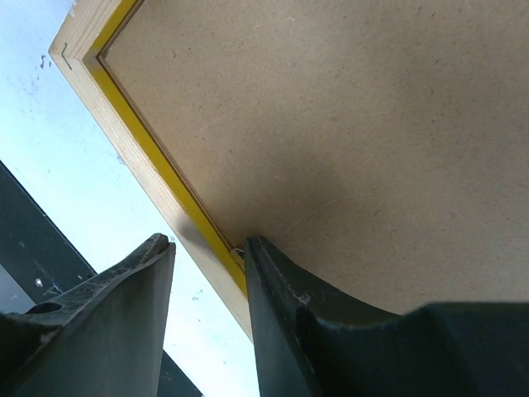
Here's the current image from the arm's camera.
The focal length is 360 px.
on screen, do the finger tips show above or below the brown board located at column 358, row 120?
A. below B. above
A
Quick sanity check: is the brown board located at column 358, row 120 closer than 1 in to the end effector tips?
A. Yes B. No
B
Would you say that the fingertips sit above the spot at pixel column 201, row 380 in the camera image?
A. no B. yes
B
